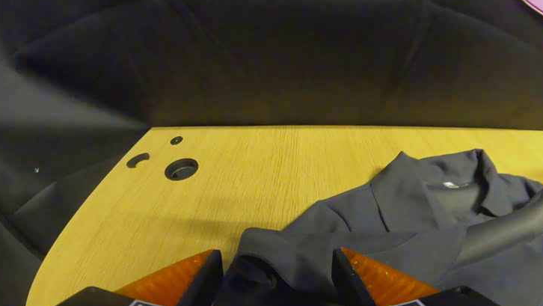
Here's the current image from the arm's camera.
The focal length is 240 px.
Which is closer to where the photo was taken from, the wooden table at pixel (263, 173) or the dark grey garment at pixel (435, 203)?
the dark grey garment
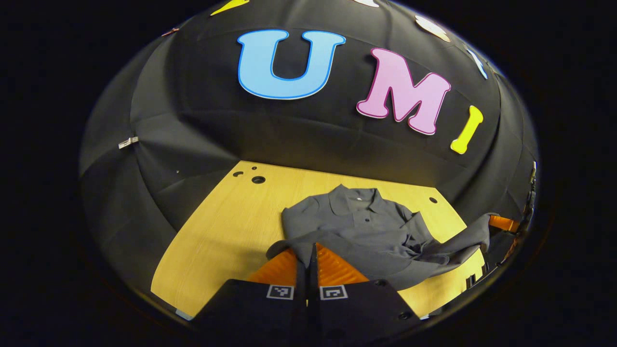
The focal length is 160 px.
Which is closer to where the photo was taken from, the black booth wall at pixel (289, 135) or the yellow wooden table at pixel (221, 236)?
the yellow wooden table
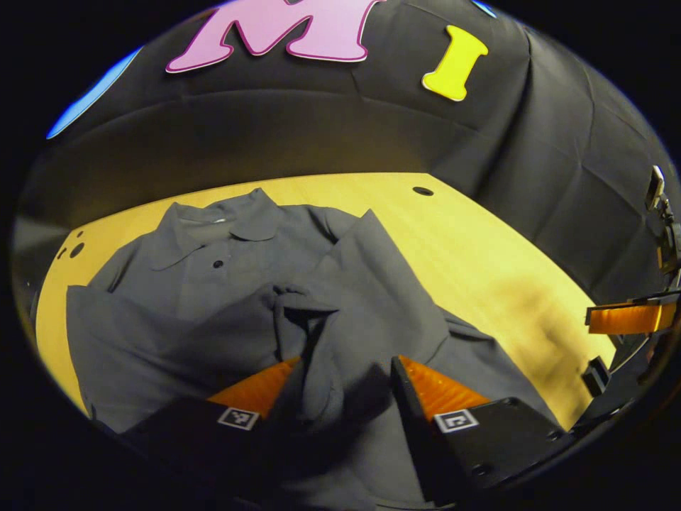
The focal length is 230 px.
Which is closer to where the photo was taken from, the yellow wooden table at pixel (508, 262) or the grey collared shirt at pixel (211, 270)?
the grey collared shirt
